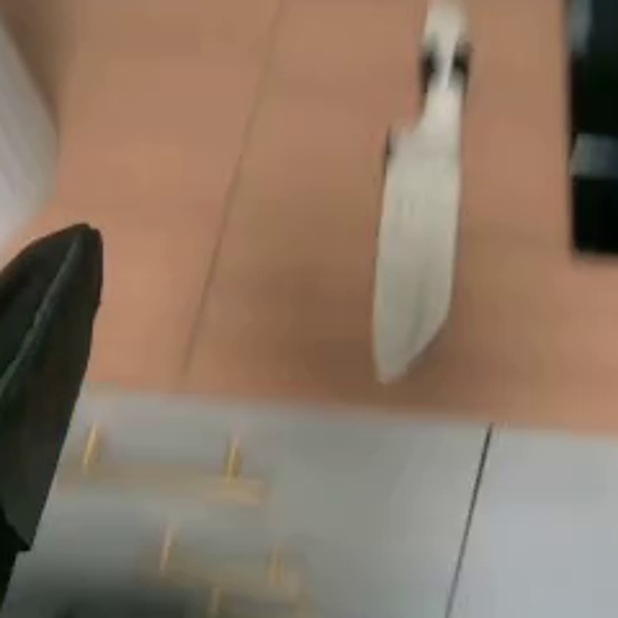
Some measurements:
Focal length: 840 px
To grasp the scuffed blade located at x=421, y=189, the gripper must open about 1.5 inches.
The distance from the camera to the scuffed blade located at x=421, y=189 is 17.4 inches.
